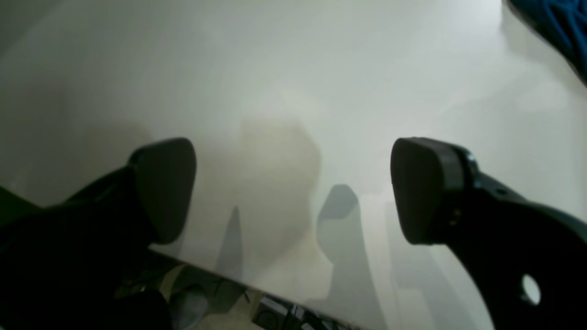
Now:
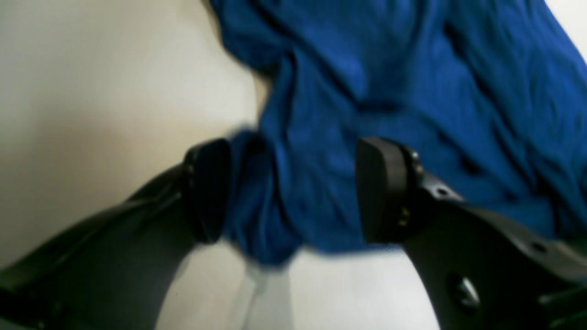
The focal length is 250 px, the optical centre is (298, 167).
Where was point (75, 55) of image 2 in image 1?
[312, 16]
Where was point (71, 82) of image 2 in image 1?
[310, 41]
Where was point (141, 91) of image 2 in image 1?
[374, 51]
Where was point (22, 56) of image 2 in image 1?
[267, 17]
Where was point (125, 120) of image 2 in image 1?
[360, 79]
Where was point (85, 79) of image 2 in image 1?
[322, 39]
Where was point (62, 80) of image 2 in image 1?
[302, 39]
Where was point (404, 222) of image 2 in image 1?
on the gripper
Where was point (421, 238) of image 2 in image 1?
on the gripper
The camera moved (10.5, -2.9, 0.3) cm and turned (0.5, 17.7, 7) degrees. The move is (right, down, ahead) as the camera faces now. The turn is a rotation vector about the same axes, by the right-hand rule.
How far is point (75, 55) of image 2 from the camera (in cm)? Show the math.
In image 1: (312, 16)
Lens distortion: small
Corrected for the turn = (312, 16) rotated by (-0.5, -17.7, -7) degrees = (214, 17)
Disparity in x = 214 − 75 = 139 px
Pixels from centre = 214 − 298 = -84 px
Depth = (focal length × move right − pixels from centre × move ahead) / disparity = (250 × 10.5 − (-84) × 0.3) / 139 = (2625 − (-25.2)) / 139 = 2650.2 / 139 = 19.1 cm
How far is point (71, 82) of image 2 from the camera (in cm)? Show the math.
In image 1: (310, 41)
Lens distortion: small
Corrected for the turn = (310, 41) rotated by (-0.5, -17.7, -7) degrees = (215, 43)
Disparity in x = 215 − 71 = 144 px
Pixels from centre = 215 − 298 = -83 px
Depth = (focal length × move right − pixels from centre × move ahead) / disparity = (250 × 10.5 − (-83) × 0.3) / 144 = (2625 − (-24.9)) / 144 = 2649.9 / 144 = 18.4 cm
